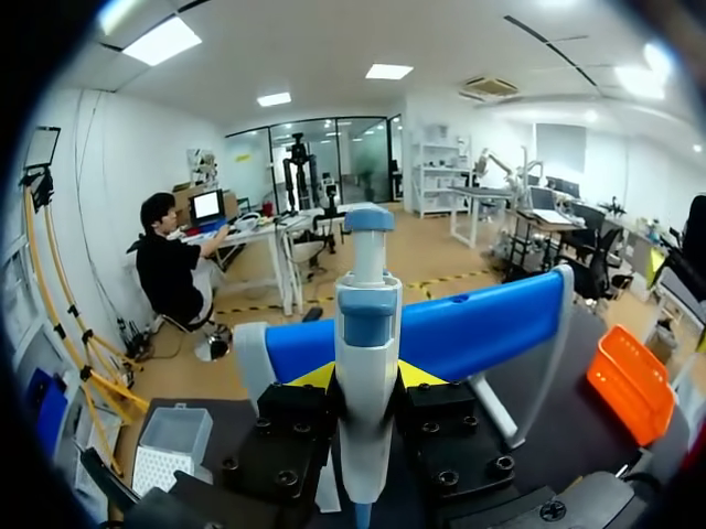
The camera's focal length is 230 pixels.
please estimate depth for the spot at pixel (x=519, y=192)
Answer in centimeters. 213
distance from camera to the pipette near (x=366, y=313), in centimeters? 8
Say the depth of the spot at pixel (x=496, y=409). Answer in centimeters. 29
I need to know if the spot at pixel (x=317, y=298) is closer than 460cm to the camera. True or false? true
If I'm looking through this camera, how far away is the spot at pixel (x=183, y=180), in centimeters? 262
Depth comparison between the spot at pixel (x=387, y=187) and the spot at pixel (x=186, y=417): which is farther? spot at pixel (x=387, y=187)
